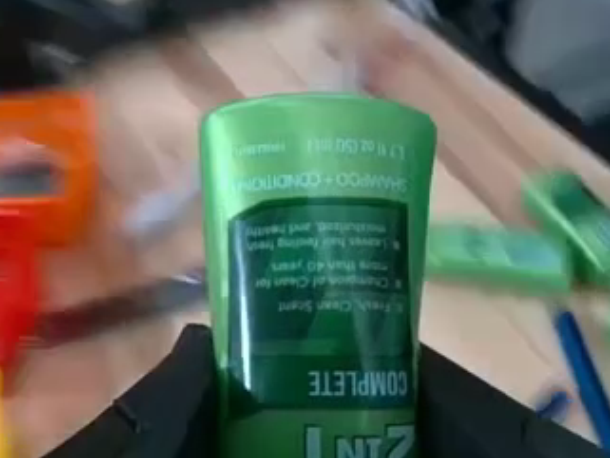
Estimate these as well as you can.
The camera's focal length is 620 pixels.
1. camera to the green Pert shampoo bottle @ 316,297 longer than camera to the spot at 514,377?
No.
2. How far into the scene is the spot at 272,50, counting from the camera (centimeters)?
The depth is 58.8 centimeters.
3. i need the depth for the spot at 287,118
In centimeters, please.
9.0 centimeters, roughly.
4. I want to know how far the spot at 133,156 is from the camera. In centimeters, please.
It's 49.6 centimeters away.
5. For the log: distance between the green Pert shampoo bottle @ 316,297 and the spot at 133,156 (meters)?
Best guess: 0.441 meters.
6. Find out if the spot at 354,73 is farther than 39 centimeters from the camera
Yes.
